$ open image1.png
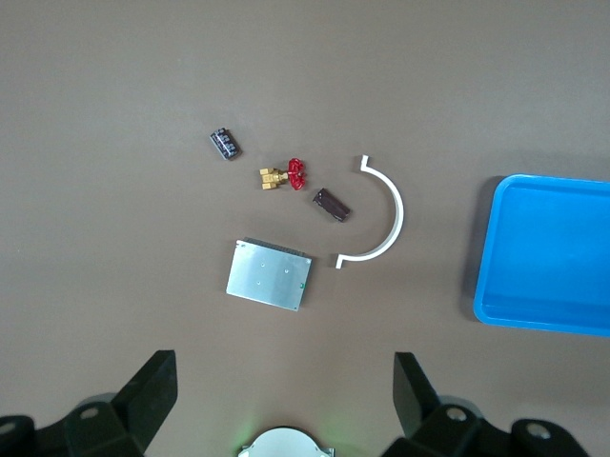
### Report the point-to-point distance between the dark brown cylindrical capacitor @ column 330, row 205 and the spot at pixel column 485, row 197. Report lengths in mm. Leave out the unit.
269

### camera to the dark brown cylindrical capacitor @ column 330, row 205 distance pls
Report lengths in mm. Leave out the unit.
629

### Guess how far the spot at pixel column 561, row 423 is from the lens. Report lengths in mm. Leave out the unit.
705

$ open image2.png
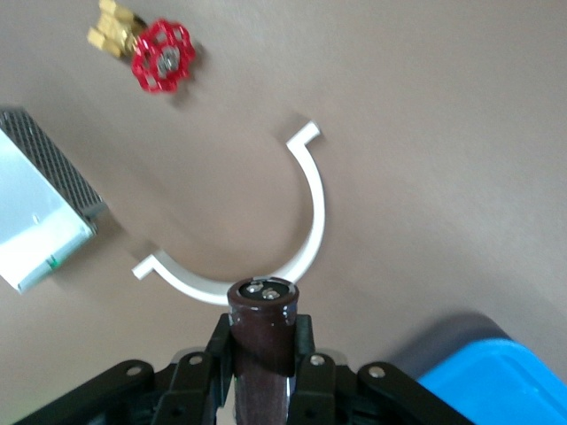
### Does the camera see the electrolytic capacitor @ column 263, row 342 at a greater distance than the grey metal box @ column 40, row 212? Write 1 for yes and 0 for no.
0

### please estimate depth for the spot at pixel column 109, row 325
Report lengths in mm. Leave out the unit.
341

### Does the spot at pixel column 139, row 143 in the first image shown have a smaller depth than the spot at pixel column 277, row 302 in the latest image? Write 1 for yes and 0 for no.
0

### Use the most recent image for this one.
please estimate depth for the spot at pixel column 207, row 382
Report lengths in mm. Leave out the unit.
104

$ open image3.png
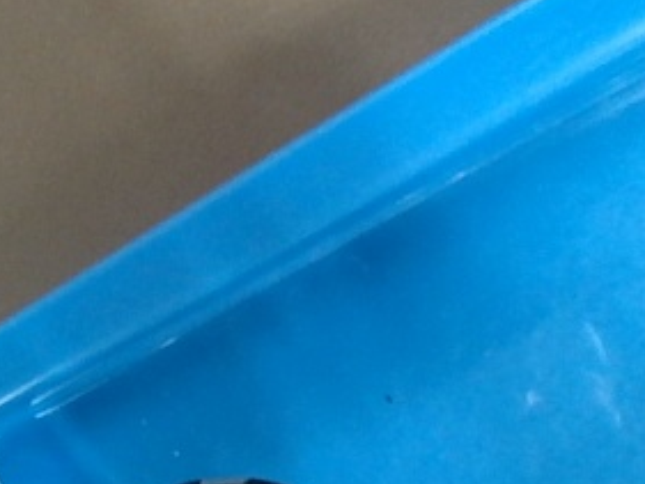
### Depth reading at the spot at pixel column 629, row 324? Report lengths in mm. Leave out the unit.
167

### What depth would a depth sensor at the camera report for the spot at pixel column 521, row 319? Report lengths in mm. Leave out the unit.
170

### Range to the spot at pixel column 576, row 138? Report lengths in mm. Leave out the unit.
157

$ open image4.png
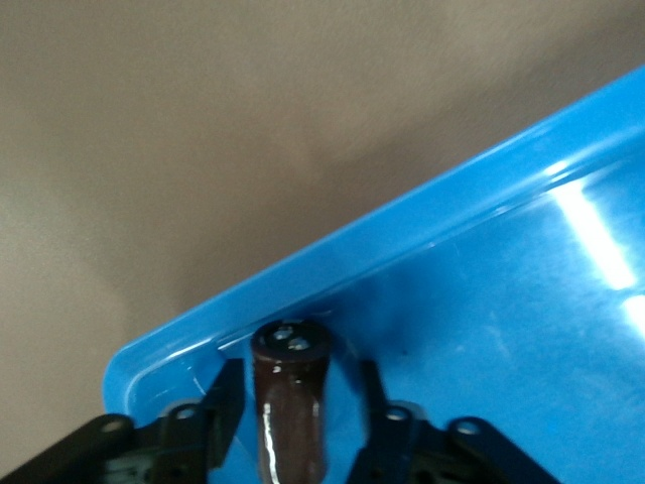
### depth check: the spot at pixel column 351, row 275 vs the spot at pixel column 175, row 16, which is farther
spot at pixel column 175, row 16

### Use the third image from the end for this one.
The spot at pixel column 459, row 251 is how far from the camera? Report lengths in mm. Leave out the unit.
291

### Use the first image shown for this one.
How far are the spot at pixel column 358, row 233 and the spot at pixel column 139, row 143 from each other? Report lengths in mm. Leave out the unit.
414

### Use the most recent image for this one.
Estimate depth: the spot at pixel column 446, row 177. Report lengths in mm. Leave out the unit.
96

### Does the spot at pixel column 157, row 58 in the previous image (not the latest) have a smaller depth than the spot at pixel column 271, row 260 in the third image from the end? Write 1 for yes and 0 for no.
1

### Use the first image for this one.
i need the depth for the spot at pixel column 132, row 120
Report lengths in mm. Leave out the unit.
632

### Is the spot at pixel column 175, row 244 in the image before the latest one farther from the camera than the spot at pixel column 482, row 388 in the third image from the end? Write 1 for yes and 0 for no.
0

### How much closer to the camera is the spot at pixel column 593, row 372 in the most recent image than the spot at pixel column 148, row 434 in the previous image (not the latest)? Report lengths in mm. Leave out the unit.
57

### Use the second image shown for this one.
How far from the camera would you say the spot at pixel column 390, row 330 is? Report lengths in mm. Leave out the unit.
317

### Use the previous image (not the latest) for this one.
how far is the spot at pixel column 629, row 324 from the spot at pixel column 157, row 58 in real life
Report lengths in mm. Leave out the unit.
101

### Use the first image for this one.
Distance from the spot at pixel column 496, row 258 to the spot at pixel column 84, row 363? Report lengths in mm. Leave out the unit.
803

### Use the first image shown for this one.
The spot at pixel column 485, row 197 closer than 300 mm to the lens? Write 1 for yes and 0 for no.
0

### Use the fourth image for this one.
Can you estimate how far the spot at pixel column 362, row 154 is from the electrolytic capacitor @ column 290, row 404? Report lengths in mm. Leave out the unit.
87

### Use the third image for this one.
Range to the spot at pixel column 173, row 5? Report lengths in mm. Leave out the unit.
164

